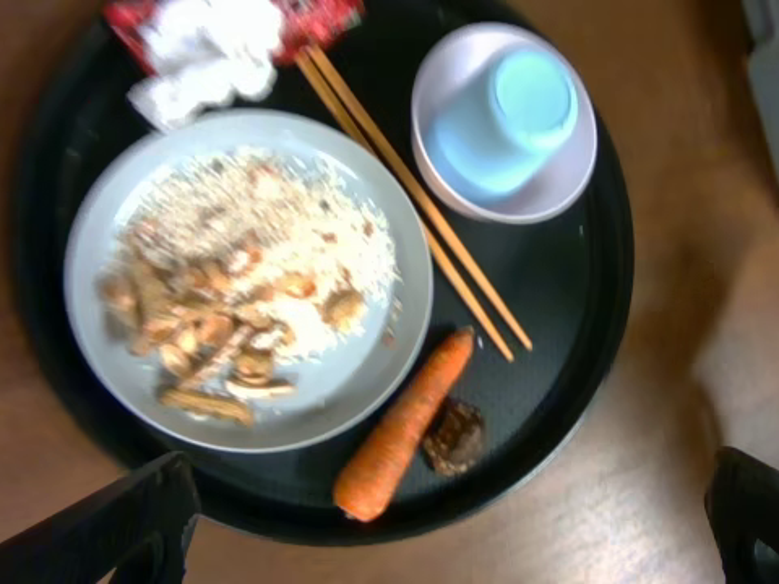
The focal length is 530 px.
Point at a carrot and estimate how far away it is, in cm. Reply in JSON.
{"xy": [377, 468], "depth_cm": 28.7}
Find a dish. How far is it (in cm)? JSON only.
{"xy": [344, 378], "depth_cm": 31.3}
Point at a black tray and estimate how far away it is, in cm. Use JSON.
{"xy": [557, 265], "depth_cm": 37.4}
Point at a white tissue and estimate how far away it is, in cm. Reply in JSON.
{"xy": [211, 39], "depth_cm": 28.3}
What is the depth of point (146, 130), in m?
0.29
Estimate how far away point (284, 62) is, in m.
0.32
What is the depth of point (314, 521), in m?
0.30
